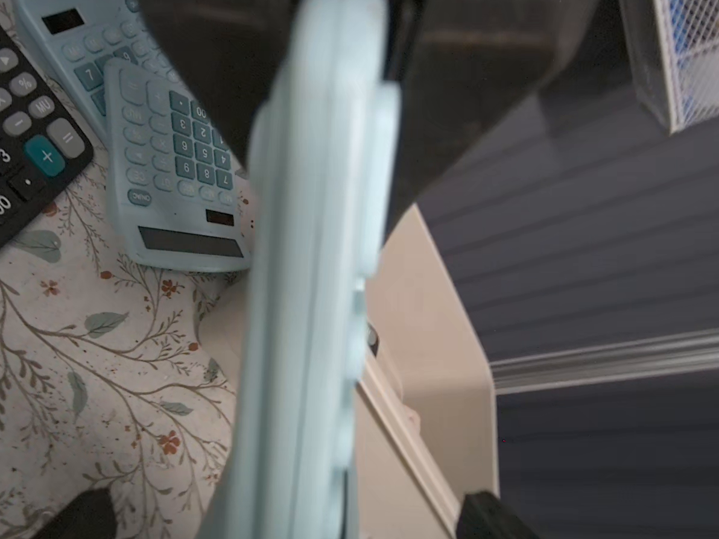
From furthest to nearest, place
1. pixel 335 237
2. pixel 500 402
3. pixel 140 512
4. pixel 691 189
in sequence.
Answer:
1. pixel 500 402
2. pixel 691 189
3. pixel 140 512
4. pixel 335 237

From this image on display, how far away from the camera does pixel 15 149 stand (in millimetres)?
203

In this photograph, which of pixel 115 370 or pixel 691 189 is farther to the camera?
pixel 691 189

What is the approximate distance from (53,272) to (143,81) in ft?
0.48

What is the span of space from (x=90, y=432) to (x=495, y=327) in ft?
2.06

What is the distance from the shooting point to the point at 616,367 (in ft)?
2.26

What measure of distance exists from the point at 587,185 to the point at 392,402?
0.43 meters

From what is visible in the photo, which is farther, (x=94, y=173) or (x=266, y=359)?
(x=94, y=173)

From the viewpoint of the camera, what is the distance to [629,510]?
1.867ft

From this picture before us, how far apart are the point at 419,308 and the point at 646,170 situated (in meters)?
0.31

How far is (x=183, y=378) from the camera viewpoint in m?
0.29

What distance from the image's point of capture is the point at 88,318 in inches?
9.24

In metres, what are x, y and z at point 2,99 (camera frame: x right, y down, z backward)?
(-0.202, -0.091, -0.201)

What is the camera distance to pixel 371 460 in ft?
0.98

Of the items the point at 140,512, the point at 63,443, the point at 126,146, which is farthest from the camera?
the point at 126,146

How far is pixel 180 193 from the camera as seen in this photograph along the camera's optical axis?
0.968 ft

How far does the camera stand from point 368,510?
0.35 metres

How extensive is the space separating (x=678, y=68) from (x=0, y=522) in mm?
522

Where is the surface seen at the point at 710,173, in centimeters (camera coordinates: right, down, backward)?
(37.9, -9.8, -52.6)

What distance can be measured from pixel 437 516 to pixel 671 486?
1.409 ft

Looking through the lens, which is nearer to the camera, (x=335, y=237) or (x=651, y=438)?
(x=335, y=237)

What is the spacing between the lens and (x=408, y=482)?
295 mm

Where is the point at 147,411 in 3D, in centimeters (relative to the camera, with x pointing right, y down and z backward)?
(-14.6, 9.1, -25.5)
